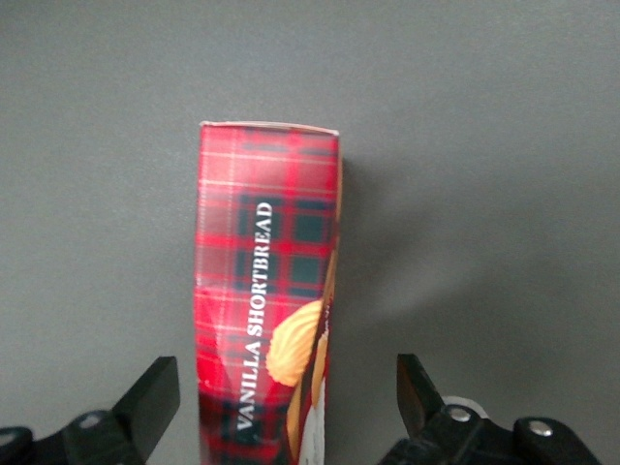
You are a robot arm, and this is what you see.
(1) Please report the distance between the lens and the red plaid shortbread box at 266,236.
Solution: 10.4 centimetres.
